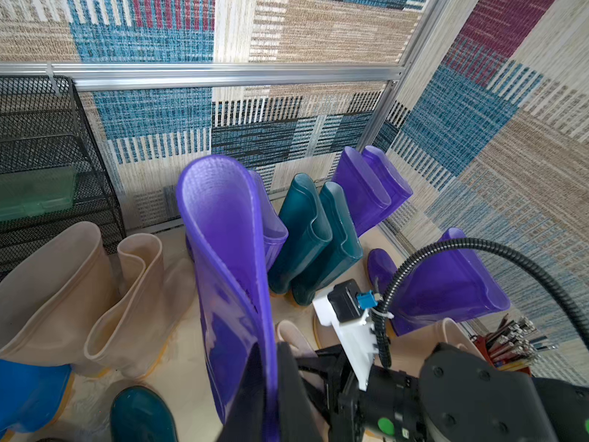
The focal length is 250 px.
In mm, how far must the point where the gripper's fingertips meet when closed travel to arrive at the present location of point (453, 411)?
161

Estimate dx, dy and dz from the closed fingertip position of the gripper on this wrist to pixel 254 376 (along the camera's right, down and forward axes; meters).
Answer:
(-0.004, -0.004, -0.022)

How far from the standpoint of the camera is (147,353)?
417 millimetres

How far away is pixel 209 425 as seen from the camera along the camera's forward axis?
0.445 meters

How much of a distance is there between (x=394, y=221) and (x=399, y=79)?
437 millimetres

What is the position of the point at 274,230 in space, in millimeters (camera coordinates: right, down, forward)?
(-34, 14, 400)

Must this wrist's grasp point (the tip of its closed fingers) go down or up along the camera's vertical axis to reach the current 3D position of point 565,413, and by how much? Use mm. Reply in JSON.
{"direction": "down", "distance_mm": 61}

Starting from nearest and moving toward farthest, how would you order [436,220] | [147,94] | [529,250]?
[147,94], [529,250], [436,220]

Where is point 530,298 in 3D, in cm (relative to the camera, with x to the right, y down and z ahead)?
(57.6, 17.7, 66.1)

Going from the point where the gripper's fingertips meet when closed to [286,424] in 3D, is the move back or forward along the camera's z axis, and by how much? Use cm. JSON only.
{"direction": "back", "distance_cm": 3.6}

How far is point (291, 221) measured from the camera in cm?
53.2

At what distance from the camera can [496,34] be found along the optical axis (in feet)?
1.894

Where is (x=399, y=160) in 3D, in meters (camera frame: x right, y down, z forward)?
(0.344, -0.190, 0.850)

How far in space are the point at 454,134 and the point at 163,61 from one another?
2.356ft

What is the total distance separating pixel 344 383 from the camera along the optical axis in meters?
0.266

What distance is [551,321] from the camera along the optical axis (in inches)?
25.18

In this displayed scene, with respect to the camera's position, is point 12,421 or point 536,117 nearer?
point 12,421

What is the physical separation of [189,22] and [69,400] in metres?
0.640

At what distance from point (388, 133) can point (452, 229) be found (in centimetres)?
43.5

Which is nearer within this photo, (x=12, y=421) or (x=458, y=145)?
(x=12, y=421)

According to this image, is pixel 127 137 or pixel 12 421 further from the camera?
pixel 127 137

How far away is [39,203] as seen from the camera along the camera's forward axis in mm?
309

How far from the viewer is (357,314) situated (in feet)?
0.843

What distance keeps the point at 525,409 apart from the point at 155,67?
22.47 inches

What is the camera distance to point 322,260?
1.593 ft

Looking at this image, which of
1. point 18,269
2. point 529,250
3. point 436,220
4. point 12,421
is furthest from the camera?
point 436,220

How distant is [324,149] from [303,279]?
18.28 inches
